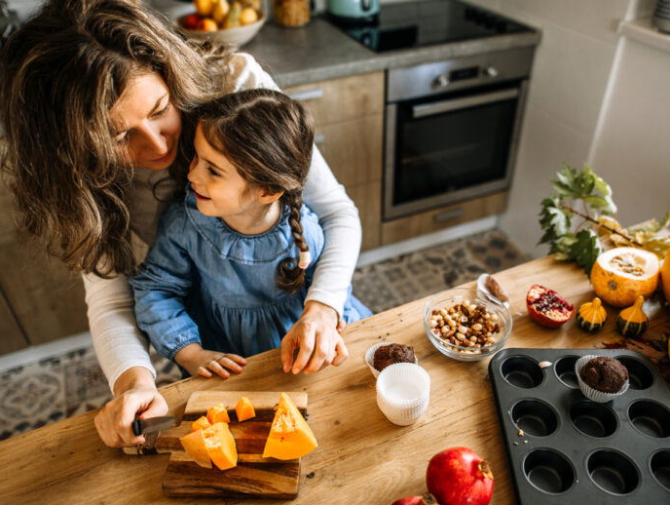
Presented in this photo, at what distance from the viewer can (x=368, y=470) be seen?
80 cm

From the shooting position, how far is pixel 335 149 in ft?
6.81

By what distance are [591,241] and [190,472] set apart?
2.85 feet

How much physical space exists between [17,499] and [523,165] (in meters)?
2.26

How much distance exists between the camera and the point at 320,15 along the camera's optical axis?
234 cm

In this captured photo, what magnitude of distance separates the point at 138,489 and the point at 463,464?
47cm

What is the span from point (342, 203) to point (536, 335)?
0.52 m

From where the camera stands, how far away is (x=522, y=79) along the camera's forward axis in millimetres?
2226

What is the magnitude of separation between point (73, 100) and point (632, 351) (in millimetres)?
1012

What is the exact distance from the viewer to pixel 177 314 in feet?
3.65

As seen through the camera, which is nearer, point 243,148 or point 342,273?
point 243,148

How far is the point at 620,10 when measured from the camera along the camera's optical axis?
178 cm

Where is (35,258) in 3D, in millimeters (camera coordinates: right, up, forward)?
(-972, -20, 1720)

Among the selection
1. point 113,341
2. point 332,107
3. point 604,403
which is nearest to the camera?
point 604,403

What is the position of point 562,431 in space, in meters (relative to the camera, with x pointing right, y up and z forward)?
(0.34, -0.27, 0.81)

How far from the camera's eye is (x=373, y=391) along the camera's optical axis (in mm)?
923

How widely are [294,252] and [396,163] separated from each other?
1.18m

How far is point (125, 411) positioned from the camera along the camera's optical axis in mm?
834

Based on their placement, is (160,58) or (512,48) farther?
(512,48)

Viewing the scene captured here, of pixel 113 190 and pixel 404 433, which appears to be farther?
pixel 113 190

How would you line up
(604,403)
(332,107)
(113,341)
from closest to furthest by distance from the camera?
1. (604,403)
2. (113,341)
3. (332,107)

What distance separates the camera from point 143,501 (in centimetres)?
78

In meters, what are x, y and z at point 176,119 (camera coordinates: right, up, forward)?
(-0.30, 0.25, 1.01)
